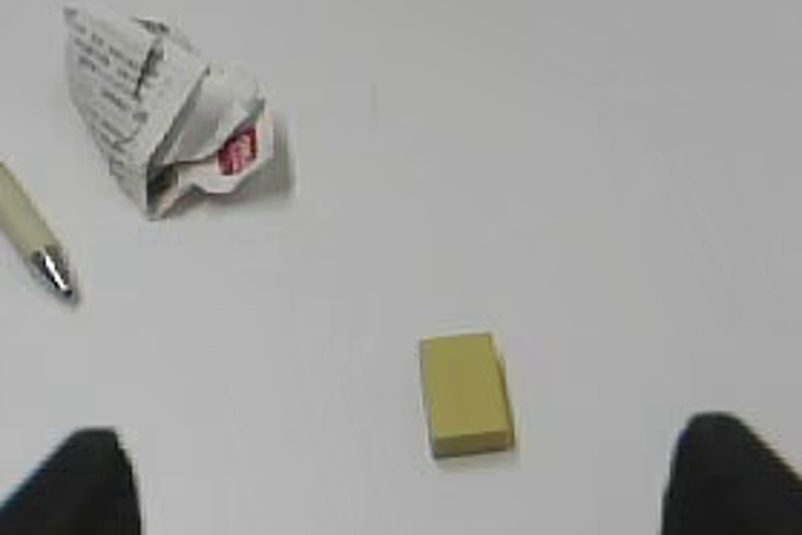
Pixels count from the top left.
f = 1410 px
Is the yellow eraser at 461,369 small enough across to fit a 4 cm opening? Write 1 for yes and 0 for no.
1

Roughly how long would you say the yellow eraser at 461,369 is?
close to 32 mm

